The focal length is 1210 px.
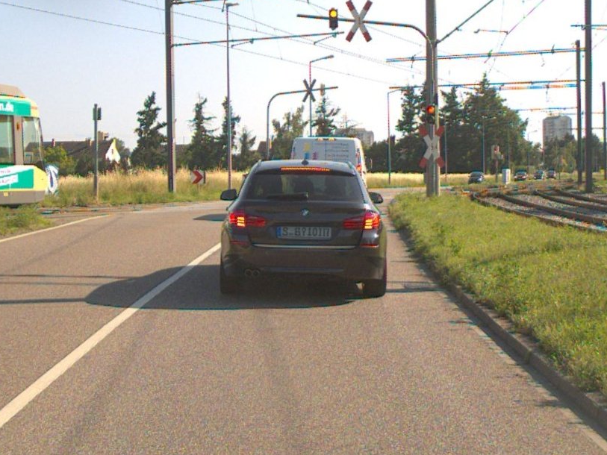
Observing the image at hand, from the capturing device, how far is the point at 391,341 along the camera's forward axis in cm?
1020

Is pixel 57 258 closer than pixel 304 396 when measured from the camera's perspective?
No

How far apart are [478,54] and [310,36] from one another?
2549 centimetres

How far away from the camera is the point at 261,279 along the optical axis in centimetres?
1350

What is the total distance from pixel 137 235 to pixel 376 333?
41.5 ft

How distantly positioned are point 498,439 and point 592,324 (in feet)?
8.51

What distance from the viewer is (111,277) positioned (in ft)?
49.7

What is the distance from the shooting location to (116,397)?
7.69 meters

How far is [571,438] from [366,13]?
30807 millimetres

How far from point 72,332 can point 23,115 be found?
73.4 ft

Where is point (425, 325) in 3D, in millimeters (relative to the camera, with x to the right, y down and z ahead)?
(1128, 861, 11221)

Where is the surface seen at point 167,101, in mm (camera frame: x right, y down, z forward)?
(-5330, -4706, 46884)

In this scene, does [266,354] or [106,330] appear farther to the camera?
[106,330]

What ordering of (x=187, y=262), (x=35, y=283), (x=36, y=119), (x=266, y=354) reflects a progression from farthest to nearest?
(x=36, y=119) > (x=187, y=262) > (x=35, y=283) > (x=266, y=354)

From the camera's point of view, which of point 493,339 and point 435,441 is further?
point 493,339

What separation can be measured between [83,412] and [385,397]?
1.91 meters

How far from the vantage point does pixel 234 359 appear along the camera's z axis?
30.1 feet

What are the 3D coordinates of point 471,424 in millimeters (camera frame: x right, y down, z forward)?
(964, 1077, 7028)

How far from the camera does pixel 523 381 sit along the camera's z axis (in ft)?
27.8

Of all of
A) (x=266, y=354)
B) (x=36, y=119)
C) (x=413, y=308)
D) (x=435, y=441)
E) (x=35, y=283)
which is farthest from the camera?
(x=36, y=119)

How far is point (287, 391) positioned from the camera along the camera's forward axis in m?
7.98

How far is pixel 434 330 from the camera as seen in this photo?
10868 millimetres

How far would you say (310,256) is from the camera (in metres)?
12.5
